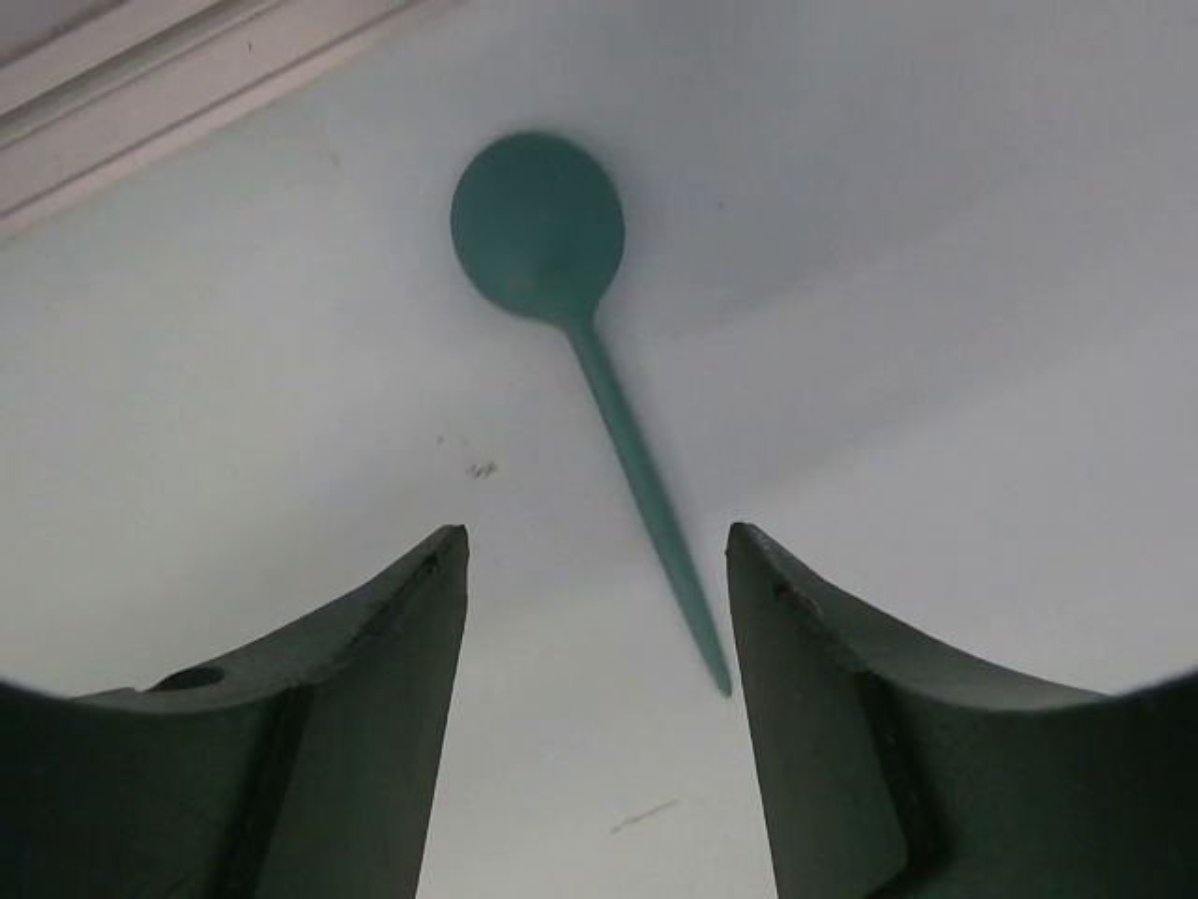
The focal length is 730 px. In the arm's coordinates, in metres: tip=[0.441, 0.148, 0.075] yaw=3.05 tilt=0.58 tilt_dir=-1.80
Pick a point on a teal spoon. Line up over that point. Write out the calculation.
Teal spoon: pixel (605, 399)
Where the gripper would land: (579, 456)
Gap right in the picture: about 0.007 m
Gap up in the picture: about 0.017 m
Picture right, in the arm's axes = (cos(yaw), sin(yaw)) = (cos(3.05), sin(3.05)) = (-0.996, 0.091)
Picture up, in the arm's axes = (-sin(yaw), cos(yaw)) = (-0.091, -0.996)
Move = gap right * picture right + gap up * picture up = 0.007 * (-0.996, 0.091) + 0.017 * (-0.091, -0.996) = (-0.009, -0.016) m
New position = tip + move = (0.441, 0.148) + (-0.009, -0.016) = (0.432, 0.132) m
Length of the move = sqrt((-0.009)^2 + (-0.016)^2) = 0.018 m
Lined up before the move (within 0.02 m)? 0.018 < 0.02, so yes
